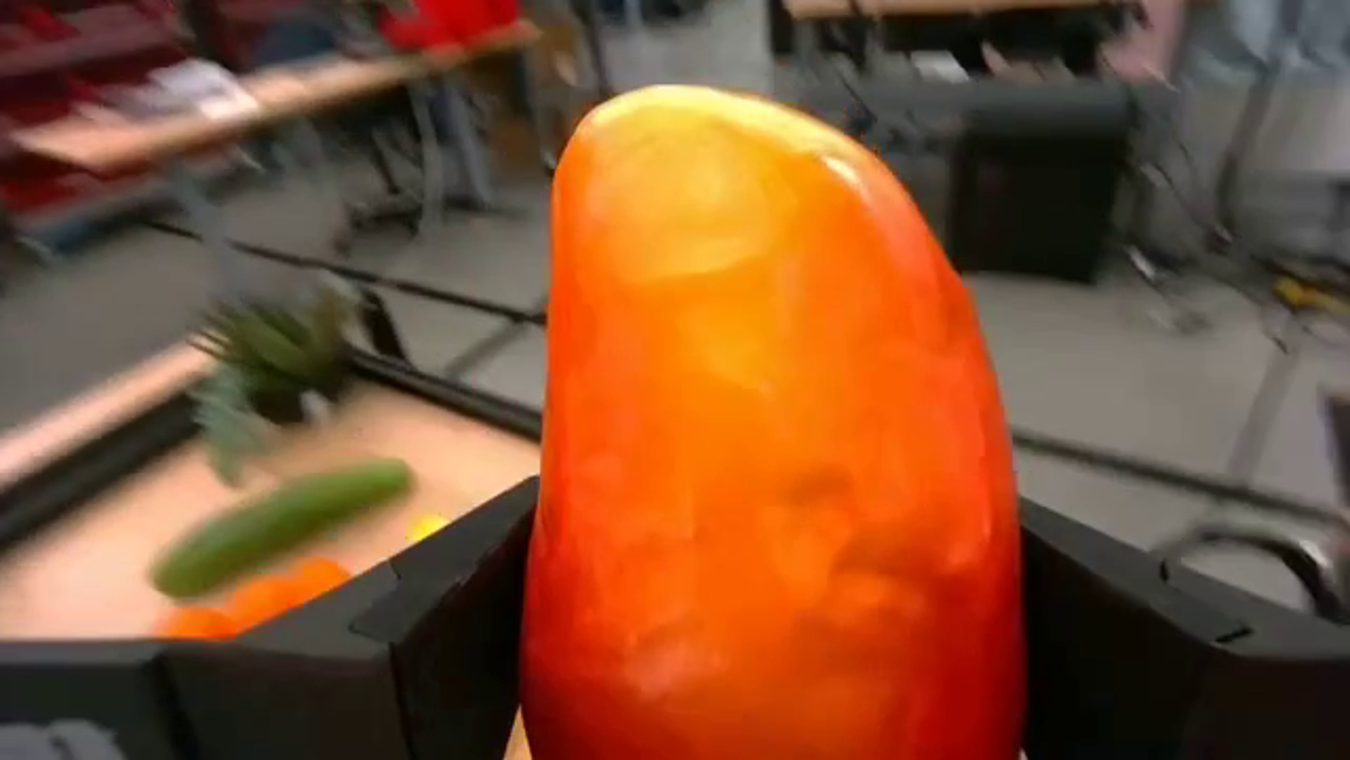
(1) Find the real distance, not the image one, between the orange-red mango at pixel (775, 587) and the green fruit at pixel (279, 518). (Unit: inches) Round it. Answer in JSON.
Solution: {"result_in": 19}
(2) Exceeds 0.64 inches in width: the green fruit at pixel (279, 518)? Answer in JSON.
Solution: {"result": true}
